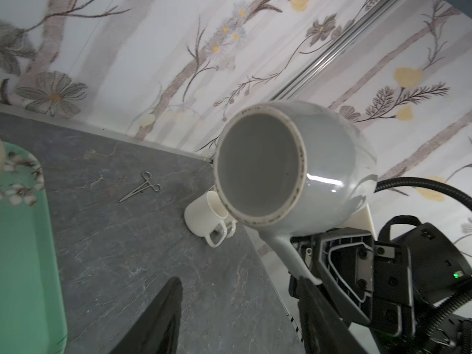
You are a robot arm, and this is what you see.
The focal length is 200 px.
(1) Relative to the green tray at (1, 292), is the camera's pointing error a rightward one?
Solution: Yes
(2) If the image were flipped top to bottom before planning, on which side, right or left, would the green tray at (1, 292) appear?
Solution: Left
